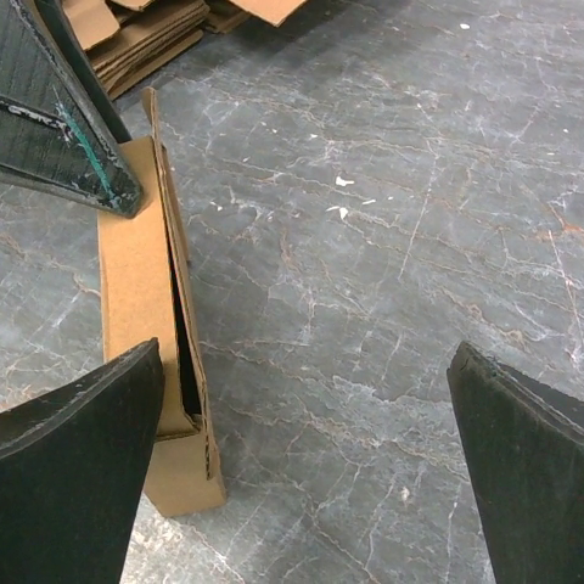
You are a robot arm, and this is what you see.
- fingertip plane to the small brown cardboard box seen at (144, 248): 48 millimetres
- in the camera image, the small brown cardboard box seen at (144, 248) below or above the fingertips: above
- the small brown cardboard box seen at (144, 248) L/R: left
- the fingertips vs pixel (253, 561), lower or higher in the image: higher
